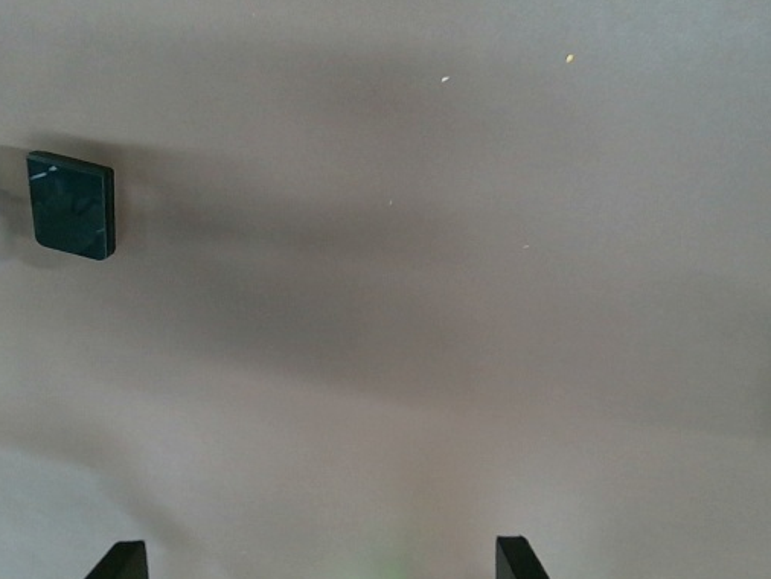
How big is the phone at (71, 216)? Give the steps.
Real size ≈ 8.5 cm
Edge pixels: (71, 159), (71, 253)
Size in pixels = 253 - 159 = 94 px
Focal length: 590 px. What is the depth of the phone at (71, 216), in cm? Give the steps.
Distance from the camera = focal length * real size / size in pixels = 590 * 8.5 / 94 = 53.4 cm
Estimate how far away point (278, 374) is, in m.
0.567
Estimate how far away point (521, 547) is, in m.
0.139
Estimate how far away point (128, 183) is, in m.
0.506
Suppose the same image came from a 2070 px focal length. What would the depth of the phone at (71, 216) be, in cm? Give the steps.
Distance from the camera = focal length * real size / size in pixels = 2070 * 8.5 / 94 = 187.2 cm
